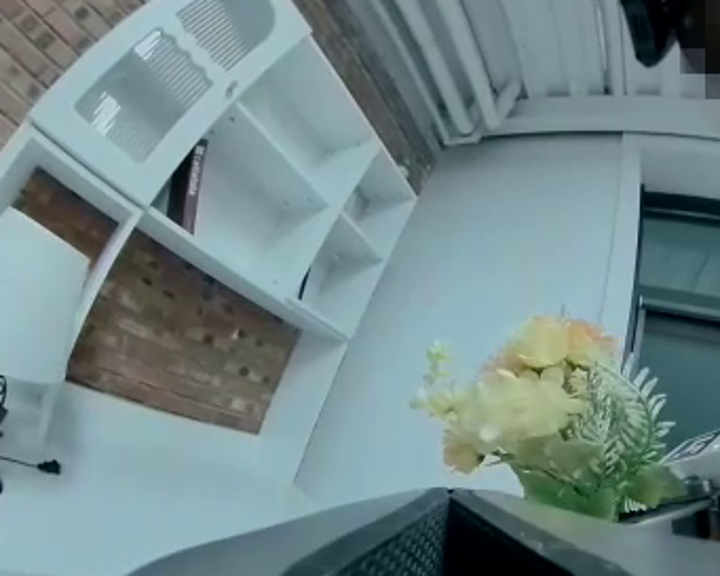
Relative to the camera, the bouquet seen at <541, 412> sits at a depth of 126 millimetres.
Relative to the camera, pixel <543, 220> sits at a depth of 1251 millimetres.
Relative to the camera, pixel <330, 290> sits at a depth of 1228 millimetres.
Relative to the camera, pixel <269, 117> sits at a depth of 1053 millimetres.
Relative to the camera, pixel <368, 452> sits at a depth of 1168 millimetres.
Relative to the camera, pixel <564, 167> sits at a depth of 1342 millimetres.
